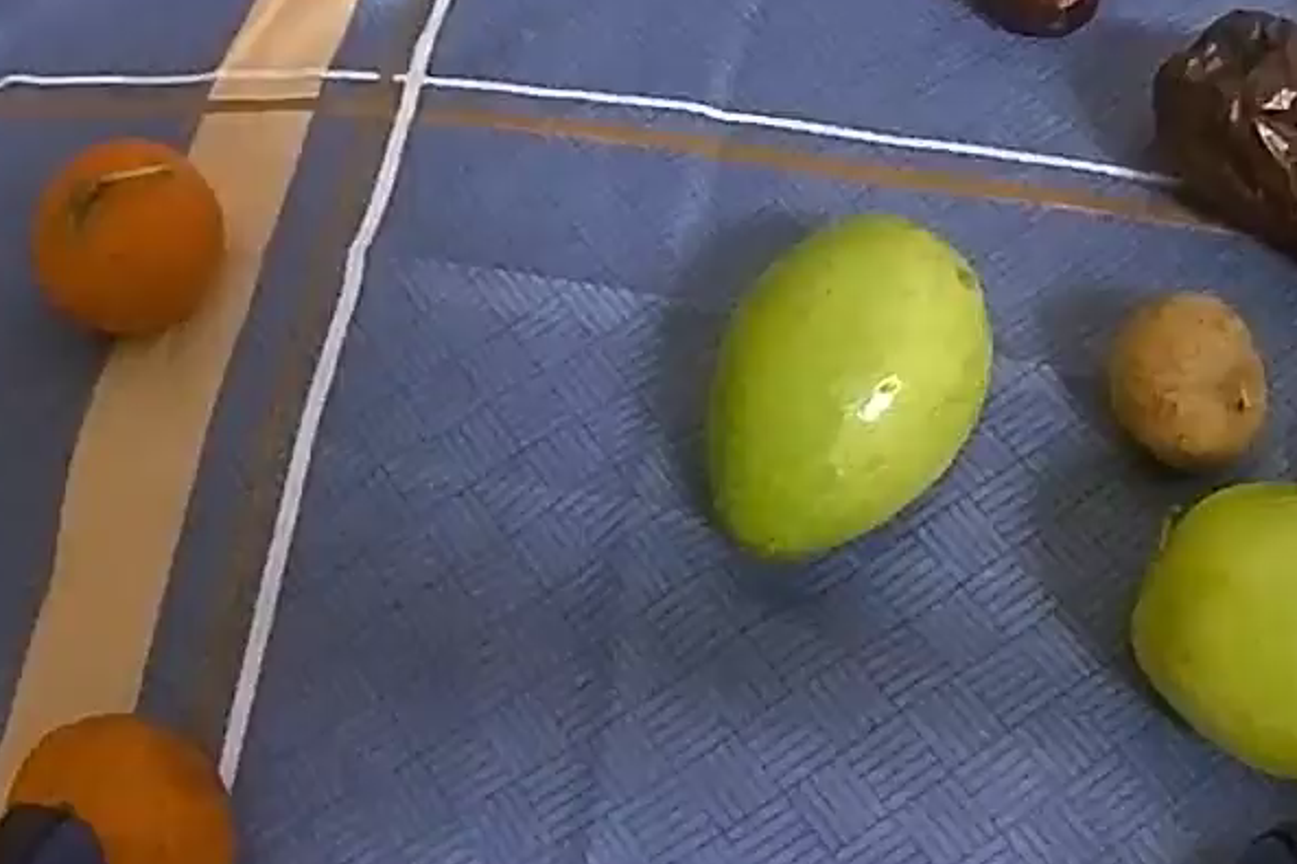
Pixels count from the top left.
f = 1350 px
width across the green mango @ x=847, y=390 = 1.5in.
straight-line distance the small orange @ x=154, y=803 to the green mango @ x=847, y=390 = 4.5in.
